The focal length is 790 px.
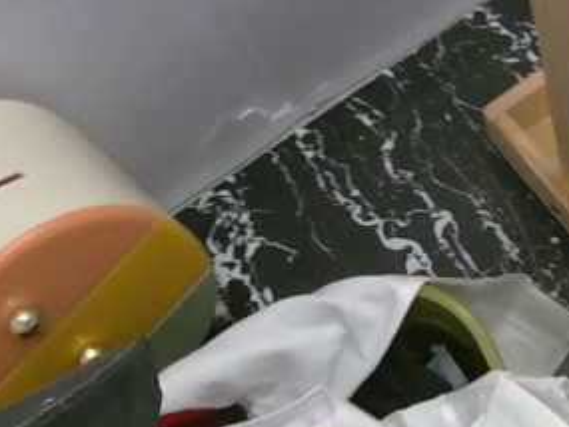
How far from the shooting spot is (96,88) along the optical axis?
0.702 meters

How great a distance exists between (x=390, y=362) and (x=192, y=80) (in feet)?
1.158

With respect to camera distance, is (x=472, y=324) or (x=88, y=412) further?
(x=472, y=324)

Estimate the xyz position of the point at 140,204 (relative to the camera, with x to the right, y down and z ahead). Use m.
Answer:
(-0.101, -0.006, 0.580)

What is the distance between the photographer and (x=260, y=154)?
0.802m

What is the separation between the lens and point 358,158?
2.479ft

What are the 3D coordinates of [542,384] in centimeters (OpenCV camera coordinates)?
(14.3, 9.5, 41.6)

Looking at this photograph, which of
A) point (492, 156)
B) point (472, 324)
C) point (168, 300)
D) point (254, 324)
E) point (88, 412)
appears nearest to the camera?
point (88, 412)

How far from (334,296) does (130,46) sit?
310 mm

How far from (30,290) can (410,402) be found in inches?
10.28

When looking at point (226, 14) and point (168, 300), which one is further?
point (226, 14)

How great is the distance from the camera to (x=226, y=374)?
50.1cm

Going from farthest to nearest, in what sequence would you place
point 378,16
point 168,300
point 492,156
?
point 378,16 > point 492,156 > point 168,300

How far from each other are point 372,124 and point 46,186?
1.076 ft

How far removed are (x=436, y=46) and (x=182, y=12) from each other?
254 mm

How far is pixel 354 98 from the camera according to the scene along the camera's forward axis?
78.9 centimetres

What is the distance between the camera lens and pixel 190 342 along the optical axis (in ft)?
2.244

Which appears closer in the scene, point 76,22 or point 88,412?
point 88,412

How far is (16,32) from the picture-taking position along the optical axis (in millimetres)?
638

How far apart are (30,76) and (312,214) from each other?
0.874ft

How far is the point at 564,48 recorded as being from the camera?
447mm

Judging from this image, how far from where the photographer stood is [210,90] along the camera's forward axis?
75.1cm

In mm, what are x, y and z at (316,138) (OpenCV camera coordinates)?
(33, -73, 785)
